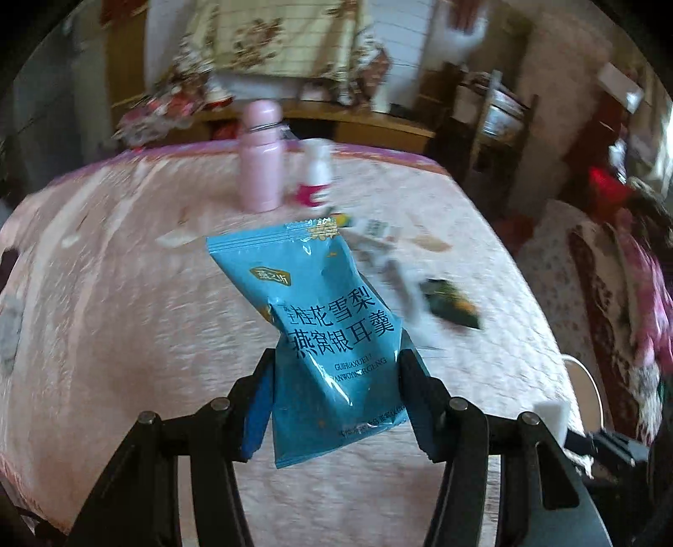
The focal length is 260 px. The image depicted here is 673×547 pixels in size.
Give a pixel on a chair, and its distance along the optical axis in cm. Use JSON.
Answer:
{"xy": [496, 122], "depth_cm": 99.6}

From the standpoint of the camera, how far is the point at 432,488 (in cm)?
16.6

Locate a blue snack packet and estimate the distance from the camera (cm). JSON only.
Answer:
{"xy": [324, 320], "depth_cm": 11.4}

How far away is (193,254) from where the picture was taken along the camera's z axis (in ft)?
0.99

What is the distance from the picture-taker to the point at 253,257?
0.391 feet

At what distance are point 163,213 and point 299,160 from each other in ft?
1.04

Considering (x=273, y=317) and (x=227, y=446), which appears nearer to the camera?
(x=227, y=446)

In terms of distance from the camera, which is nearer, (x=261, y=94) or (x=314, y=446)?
(x=314, y=446)

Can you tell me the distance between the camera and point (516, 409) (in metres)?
0.22

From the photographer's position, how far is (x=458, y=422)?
66mm

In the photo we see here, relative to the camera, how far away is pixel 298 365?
10.3 cm

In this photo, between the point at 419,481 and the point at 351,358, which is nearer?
the point at 351,358

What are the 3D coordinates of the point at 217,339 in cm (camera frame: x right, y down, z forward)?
(-11.8, 5.0, 23.6)

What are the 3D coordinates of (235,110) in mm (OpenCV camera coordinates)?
(-531, -943, 1050)

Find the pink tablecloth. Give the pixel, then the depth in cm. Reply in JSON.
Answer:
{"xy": [126, 316], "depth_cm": 22.8}

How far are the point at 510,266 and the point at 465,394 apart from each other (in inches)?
11.32

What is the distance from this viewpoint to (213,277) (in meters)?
0.28

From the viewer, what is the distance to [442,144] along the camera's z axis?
4.464ft

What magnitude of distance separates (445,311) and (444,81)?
1736 millimetres

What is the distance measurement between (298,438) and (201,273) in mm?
255
